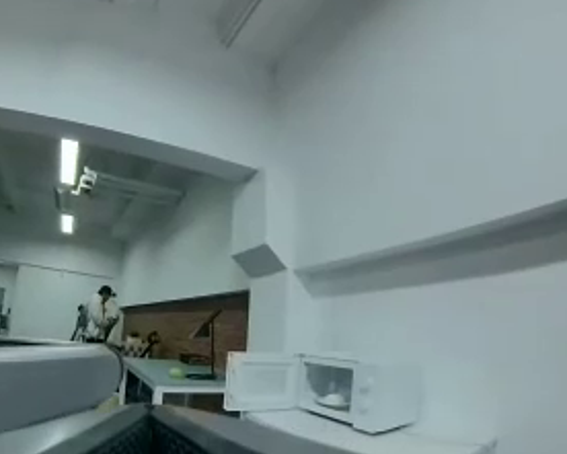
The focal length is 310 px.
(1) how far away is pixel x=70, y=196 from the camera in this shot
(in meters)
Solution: Roughly 4.25 m
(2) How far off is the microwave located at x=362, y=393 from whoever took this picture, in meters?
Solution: Roughly 1.12 m
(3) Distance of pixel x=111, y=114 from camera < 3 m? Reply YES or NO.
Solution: YES
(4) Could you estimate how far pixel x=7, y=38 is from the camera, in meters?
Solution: Roughly 1.24 m
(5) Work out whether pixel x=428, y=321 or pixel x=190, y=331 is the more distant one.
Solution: Pixel x=190, y=331
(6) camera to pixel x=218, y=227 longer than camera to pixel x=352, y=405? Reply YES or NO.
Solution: YES
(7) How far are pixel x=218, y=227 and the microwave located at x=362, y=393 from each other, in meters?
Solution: Roughly 2.23 m
